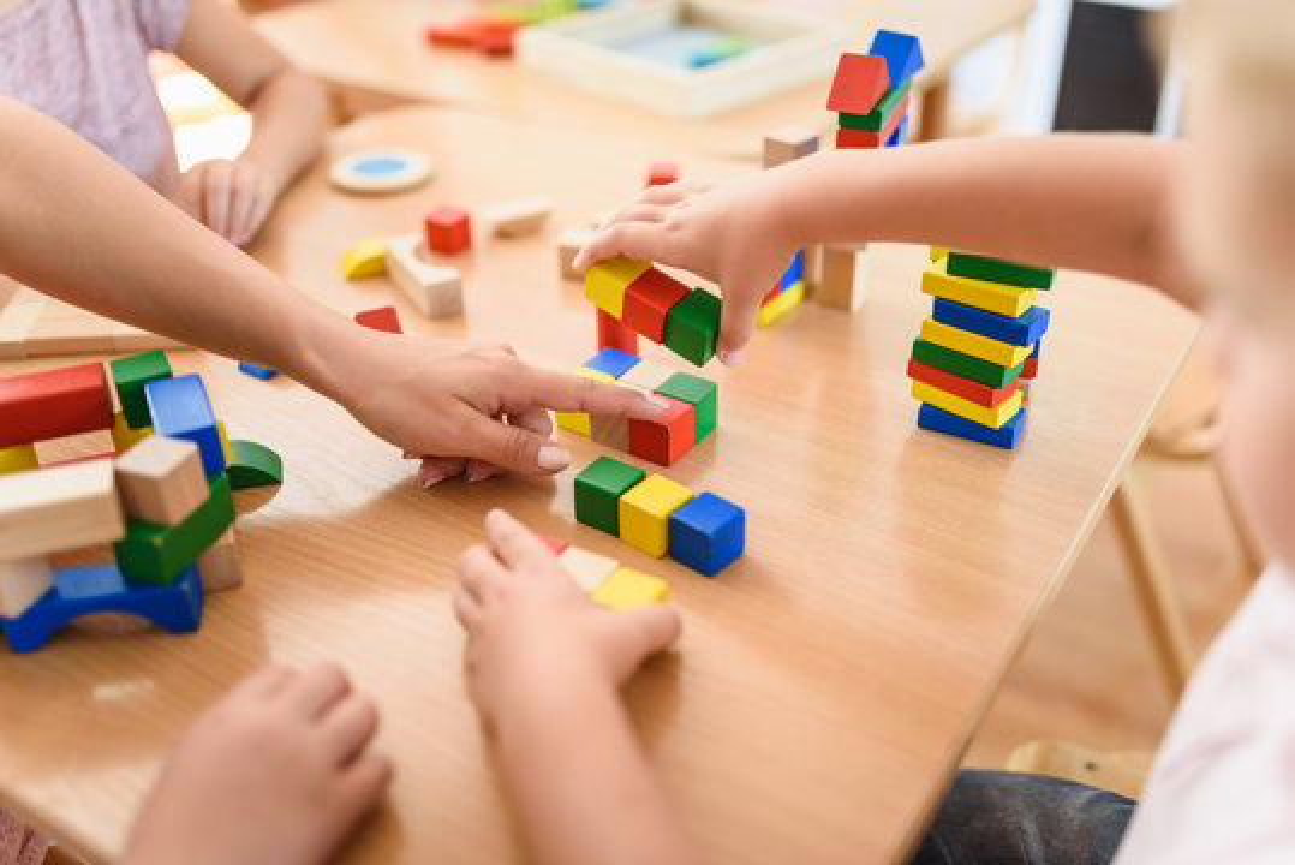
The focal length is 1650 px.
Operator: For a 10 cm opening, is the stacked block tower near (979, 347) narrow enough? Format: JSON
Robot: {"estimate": true}
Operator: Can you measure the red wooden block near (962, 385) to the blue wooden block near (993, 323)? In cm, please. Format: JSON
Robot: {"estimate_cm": 4}
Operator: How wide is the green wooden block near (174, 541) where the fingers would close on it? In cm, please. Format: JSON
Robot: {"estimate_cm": 3}
